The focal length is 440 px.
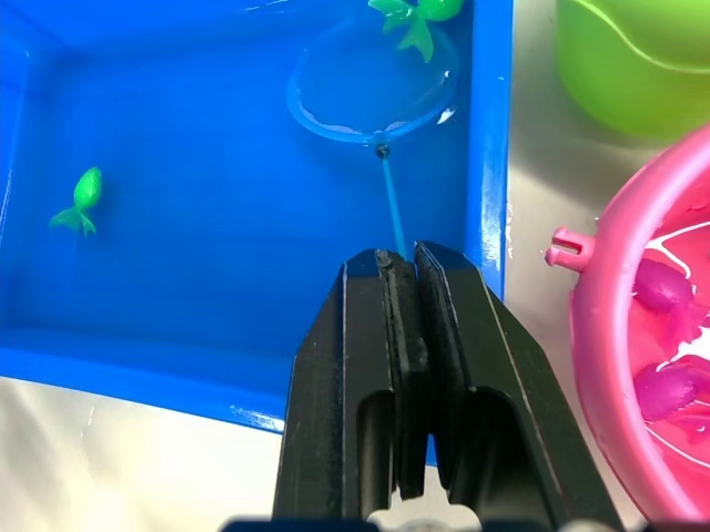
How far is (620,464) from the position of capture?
9.3 centimetres

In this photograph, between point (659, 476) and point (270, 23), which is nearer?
point (659, 476)

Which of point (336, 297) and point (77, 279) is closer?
point (336, 297)

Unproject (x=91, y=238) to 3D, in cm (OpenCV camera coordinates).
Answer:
(-13.8, -1.2, 22.6)

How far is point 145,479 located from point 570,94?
0.882 ft

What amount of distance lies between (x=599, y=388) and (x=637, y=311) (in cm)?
7.5

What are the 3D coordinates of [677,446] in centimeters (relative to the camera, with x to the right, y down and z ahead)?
(10.6, 6.1, 14.2)

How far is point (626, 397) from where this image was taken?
0.09 meters

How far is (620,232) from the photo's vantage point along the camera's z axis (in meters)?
0.10

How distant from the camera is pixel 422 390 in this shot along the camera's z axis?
0.06 metres

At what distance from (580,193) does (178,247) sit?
0.18 metres

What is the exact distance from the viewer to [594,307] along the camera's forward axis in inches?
3.80

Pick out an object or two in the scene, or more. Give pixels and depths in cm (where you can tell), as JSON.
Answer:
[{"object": "pink bucket", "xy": [621, 334], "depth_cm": 9.3}, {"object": "blue hoop", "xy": [371, 94]}]

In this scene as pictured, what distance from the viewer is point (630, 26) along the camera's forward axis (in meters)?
0.12

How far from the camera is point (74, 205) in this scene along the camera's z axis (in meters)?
0.23

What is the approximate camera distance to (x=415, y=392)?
0.06 metres

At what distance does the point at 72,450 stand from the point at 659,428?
0.28 meters

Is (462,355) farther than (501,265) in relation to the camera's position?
No
